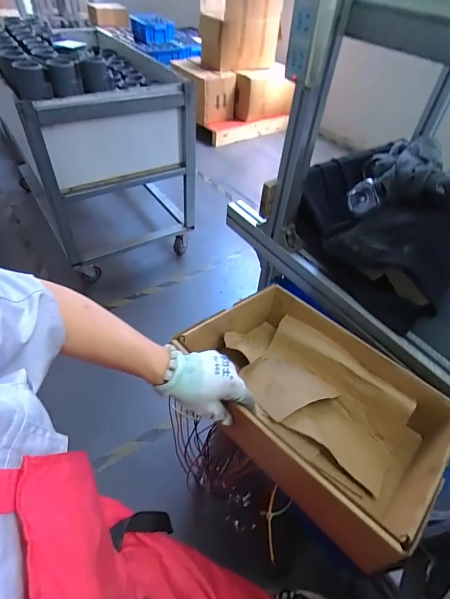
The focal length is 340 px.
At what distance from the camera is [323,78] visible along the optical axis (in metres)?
0.528

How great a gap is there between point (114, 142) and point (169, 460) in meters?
1.175

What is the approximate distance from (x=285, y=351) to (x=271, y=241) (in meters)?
0.265

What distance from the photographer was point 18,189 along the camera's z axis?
2149 millimetres

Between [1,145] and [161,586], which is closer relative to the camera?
[161,586]

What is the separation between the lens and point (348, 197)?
0.740 metres

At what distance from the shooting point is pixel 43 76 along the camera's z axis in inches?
43.56

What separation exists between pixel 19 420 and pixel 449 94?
3.155ft

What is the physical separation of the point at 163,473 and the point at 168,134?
127.9cm

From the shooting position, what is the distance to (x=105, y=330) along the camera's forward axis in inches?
15.39

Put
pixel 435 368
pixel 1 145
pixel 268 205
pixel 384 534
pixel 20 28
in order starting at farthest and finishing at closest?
pixel 1 145
pixel 20 28
pixel 268 205
pixel 435 368
pixel 384 534

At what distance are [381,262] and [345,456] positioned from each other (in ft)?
1.117

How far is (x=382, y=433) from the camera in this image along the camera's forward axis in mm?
527

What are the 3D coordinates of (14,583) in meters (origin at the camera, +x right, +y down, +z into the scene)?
(-0.115, 0.155, 0.179)

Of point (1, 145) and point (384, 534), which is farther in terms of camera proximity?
point (1, 145)

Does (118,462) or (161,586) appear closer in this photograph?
(161,586)

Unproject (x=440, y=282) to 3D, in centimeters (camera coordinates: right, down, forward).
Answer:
(38.2, -2.9, 61.0)

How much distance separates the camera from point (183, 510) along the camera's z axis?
100.0 cm

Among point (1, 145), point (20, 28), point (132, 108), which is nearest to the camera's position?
point (132, 108)

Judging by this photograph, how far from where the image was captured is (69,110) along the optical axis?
1.173m

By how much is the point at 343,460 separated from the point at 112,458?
2.767 ft

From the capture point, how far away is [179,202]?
1.912 m

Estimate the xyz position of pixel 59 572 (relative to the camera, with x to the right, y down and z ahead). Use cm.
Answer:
(-9.3, 15.4, 18.5)
